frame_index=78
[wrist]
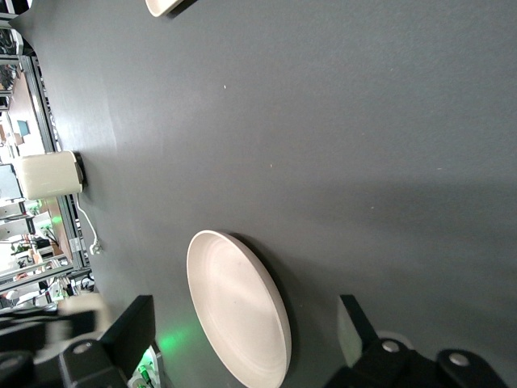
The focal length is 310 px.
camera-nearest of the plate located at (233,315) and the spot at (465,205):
the spot at (465,205)
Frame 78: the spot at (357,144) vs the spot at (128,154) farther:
the spot at (128,154)
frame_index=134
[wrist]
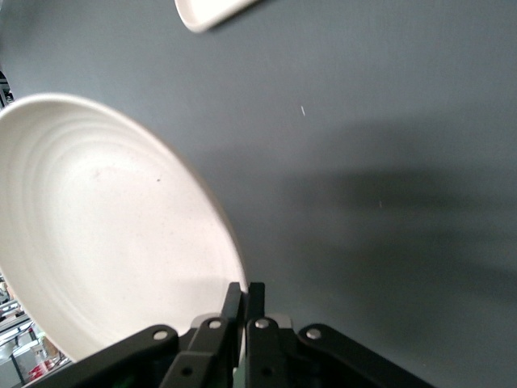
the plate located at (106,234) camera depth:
7.4 in
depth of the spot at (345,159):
9.9 in
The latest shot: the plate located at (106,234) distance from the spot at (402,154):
8.0 in
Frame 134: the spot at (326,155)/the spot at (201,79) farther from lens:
the spot at (201,79)
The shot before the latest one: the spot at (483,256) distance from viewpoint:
7.0 in
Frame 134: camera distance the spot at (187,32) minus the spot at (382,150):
4.3 in
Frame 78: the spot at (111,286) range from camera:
40.5 in
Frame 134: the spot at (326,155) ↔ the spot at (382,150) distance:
1.9 in
